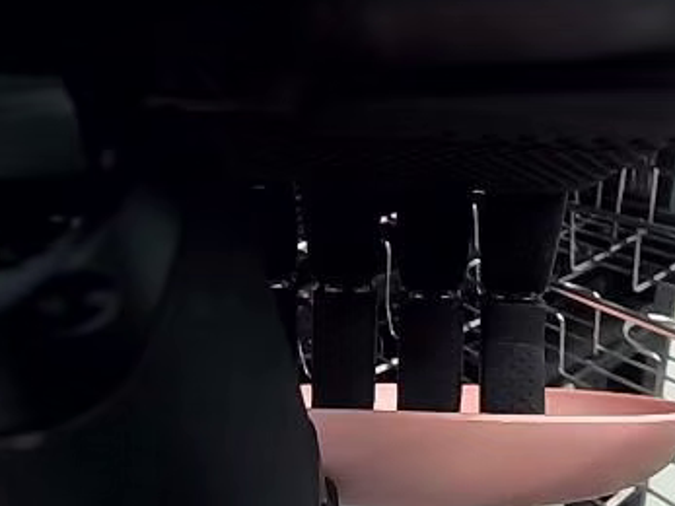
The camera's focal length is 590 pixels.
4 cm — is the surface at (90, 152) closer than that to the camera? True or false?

False

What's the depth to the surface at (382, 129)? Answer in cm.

Looks like 7.3 cm.

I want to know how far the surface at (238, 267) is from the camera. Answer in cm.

7.9 cm or so.

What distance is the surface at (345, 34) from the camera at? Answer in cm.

I'd say 6.3 cm.

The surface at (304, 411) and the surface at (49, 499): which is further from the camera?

My answer is the surface at (304, 411).

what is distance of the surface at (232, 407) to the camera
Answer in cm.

Roughly 8.2 cm.

